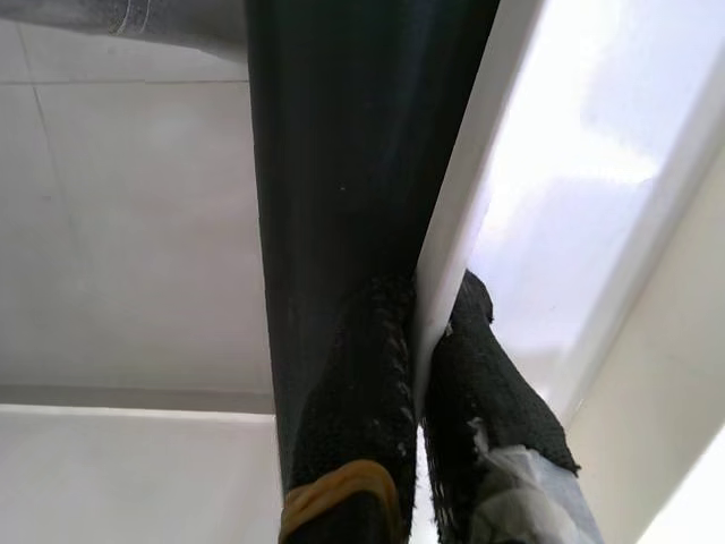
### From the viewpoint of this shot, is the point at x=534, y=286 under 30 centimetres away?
Yep

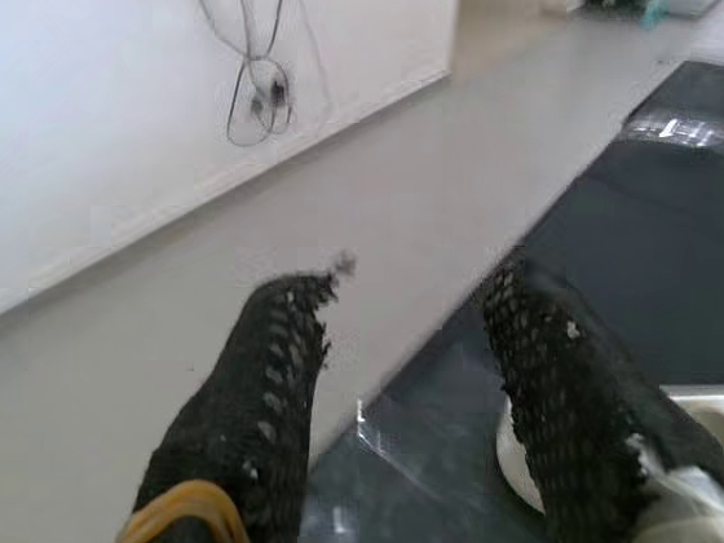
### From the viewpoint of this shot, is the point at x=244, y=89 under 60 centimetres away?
Nope

